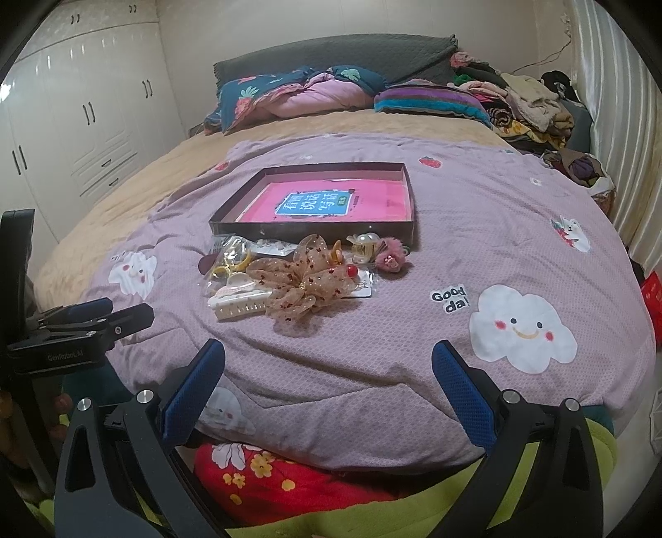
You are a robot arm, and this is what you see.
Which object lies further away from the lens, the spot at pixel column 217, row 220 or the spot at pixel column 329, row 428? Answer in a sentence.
That would be the spot at pixel column 217, row 220.
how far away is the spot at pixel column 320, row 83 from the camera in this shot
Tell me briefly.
About 1181 mm from the camera.
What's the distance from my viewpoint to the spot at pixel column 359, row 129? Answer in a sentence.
I'd estimate 859 mm.
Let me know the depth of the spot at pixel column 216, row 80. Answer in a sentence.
That's 1881 mm.
